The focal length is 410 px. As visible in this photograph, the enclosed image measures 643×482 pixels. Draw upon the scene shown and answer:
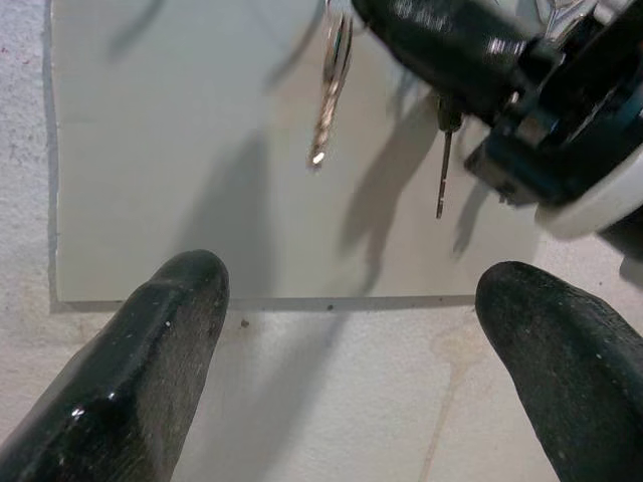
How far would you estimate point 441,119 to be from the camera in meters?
0.206

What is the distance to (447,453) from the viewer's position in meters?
0.363

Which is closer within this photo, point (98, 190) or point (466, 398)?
point (98, 190)

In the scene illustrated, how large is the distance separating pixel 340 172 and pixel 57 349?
16.9cm

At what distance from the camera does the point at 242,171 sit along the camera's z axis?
19.9 cm

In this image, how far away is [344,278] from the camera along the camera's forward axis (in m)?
0.247

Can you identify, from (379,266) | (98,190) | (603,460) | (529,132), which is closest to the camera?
(603,460)

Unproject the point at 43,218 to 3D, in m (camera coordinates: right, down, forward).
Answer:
(-0.123, -0.011, 0.177)

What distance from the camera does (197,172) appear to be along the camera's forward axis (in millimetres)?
192

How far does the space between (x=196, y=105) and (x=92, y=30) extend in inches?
1.81

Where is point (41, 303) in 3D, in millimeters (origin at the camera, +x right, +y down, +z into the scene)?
(-134, 29, 191)

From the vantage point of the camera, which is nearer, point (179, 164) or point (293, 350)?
point (179, 164)

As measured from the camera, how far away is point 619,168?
0.110 metres

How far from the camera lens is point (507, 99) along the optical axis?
127 millimetres

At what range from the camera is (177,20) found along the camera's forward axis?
166 millimetres

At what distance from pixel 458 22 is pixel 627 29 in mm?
43

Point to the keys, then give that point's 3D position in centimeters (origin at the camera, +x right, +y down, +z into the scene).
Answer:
(330, 90), at (0.2, -7.4, 19.9)

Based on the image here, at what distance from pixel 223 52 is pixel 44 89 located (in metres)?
0.072
